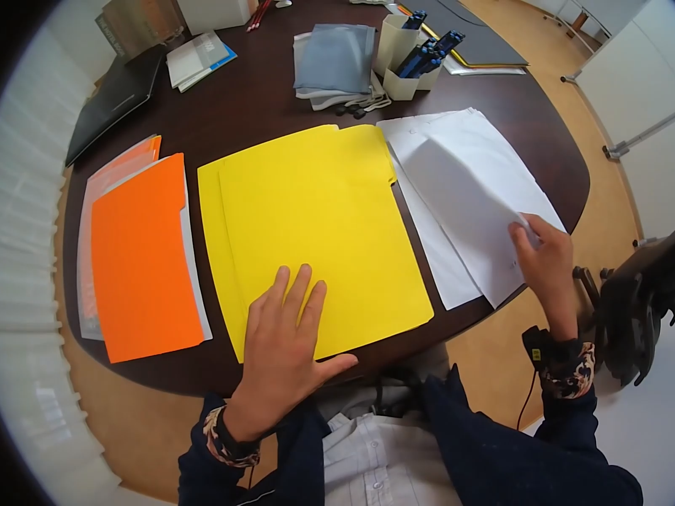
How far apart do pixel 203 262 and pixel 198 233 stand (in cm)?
4.3

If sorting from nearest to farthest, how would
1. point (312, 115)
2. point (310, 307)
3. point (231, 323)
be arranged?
point (310, 307) → point (231, 323) → point (312, 115)

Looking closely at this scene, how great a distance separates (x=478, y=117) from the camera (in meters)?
0.354

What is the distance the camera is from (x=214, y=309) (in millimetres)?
314

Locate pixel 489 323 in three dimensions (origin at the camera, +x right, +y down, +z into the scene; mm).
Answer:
(644, 304, 943)

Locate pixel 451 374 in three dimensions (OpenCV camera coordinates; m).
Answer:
(0.217, 0.241, 0.434)

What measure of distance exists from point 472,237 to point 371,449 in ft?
1.169

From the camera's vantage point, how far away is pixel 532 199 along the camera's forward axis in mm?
334

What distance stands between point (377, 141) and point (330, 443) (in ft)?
1.547

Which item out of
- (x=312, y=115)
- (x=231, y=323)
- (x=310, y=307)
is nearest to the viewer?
(x=310, y=307)

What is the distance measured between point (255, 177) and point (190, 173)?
4.71 inches

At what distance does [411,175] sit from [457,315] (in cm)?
20.3

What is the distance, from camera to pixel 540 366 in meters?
0.261

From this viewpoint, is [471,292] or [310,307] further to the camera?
[471,292]

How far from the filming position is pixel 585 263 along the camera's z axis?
3.526 feet

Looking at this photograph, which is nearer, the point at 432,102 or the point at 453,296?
the point at 453,296

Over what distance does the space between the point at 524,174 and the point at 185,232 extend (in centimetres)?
53.6

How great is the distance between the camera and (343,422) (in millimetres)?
369

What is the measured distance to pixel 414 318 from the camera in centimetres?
30.4

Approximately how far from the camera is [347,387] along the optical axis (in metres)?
0.392

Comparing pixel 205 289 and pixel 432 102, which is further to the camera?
pixel 432 102

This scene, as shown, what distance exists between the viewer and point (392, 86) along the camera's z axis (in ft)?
1.121

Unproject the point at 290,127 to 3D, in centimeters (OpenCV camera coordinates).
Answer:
(-7.6, -19.0, 36.0)
